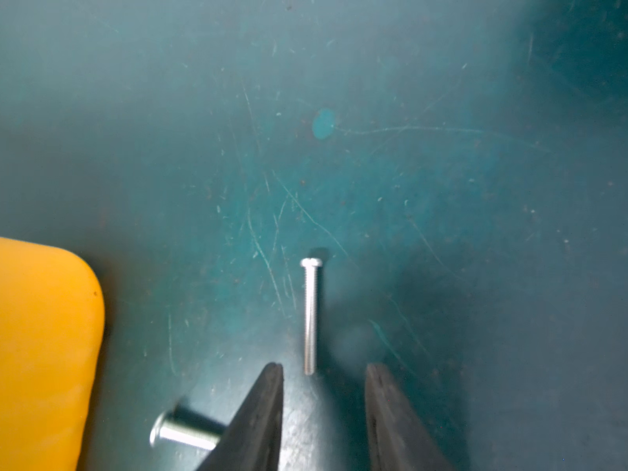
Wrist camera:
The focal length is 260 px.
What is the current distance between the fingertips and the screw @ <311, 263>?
4.2 centimetres.
